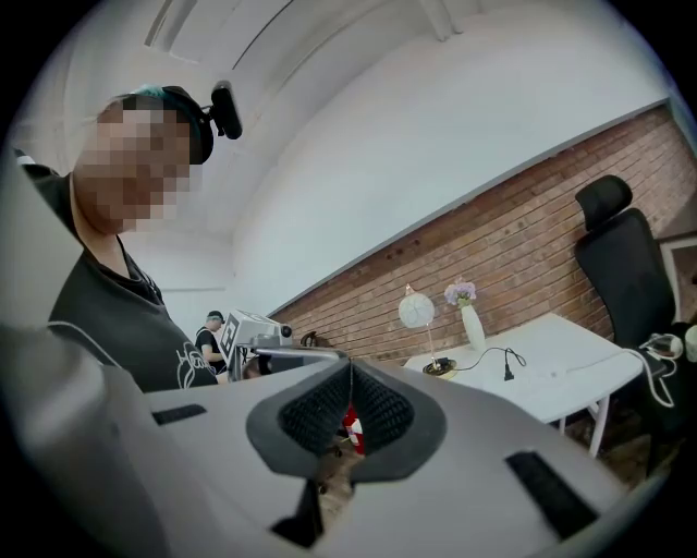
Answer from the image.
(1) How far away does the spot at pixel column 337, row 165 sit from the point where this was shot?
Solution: About 106.1 centimetres
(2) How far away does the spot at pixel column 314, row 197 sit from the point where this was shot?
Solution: About 120.0 centimetres
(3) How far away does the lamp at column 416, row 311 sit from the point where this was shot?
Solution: About 53.8 centimetres
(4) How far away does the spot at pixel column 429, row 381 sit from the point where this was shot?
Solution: About 6.9 centimetres
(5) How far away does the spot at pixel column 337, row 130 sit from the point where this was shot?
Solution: About 106.6 centimetres
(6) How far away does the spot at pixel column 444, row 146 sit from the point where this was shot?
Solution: About 64.0 centimetres
